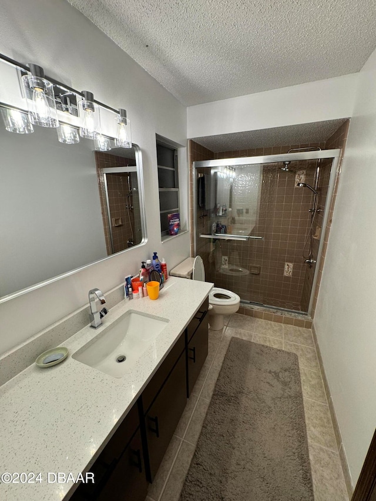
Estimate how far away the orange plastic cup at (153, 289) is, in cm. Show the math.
Edges: (153, 281), (153, 300)
Actual size: about 13.9 cm
Size in pixels = 300 - 281 = 19 px
Focal length: about 200 px
Distance = focal length * actual size / size in pixels = 200 * 13.9 / 19 = 146.3 cm
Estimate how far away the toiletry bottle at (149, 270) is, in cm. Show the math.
Edges: (148, 259), (151, 280)
Actual size: about 17.8 cm
Size in pixels = sqrt((151 - 148)^2 + (280 - 259)^2) = 21 px
Distance = focal length * actual size / size in pixels = 200 * 17.8 / 21 = 169.5 cm
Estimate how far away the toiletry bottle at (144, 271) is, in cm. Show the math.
Edges: (144, 261), (144, 283)
Actual size: about 17.1 cm
Size in pixels = 283 - 261 = 22 px
Distance = focal length * actual size / size in pixels = 200 * 17.1 / 22 = 155.5 cm
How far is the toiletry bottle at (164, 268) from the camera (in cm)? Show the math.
Edges: (162, 257), (166, 280)
Actual size: about 20.4 cm
Size in pixels = sqrt((166 - 162)^2 + (280 - 257)^2) = 23 px
Distance = focal length * actual size / size in pixels = 200 * 20.4 / 23 = 177.4 cm
